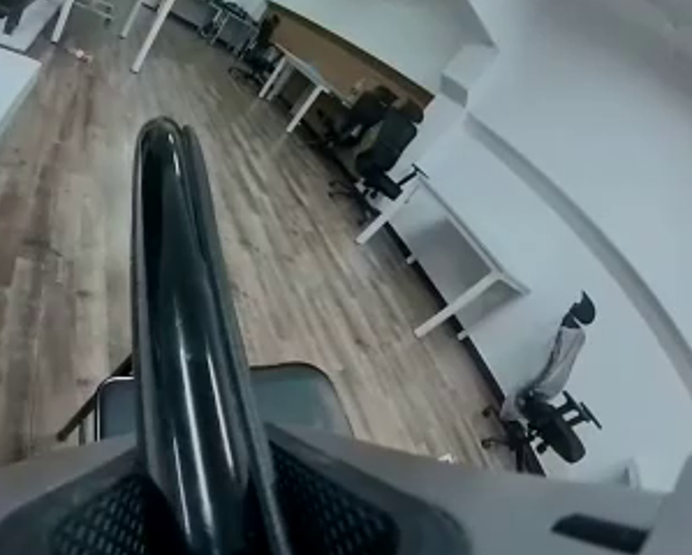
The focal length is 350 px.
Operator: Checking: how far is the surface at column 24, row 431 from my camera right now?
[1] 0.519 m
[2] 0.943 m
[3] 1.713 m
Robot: 1
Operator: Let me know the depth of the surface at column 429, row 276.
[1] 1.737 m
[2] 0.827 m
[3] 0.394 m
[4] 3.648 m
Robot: 4
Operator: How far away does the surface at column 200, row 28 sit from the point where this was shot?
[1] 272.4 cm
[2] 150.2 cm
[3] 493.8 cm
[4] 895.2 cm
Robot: 3
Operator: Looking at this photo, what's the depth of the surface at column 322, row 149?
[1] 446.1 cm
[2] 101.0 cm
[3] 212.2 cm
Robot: 1
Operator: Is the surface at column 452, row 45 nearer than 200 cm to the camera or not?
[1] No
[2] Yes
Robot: 1
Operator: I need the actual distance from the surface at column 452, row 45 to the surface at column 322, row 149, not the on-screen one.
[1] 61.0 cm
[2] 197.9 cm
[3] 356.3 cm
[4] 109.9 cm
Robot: 2
